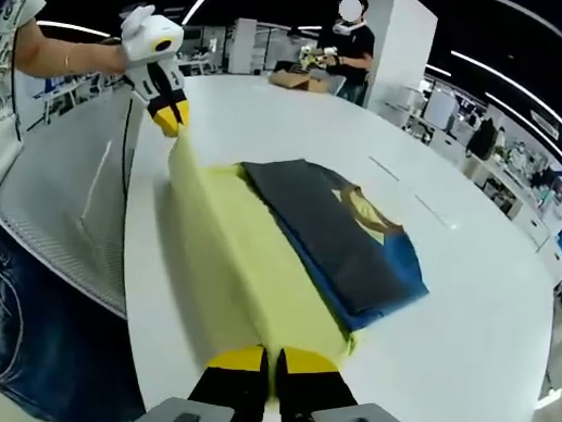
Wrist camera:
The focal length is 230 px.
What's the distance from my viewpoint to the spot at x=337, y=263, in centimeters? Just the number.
26.7
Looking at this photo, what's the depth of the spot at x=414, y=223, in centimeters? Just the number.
38.2
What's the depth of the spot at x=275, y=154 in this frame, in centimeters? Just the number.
47.5
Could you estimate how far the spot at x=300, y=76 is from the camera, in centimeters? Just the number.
128.1
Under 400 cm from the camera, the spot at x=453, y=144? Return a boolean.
True
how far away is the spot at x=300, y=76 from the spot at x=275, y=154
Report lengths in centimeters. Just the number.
110.2
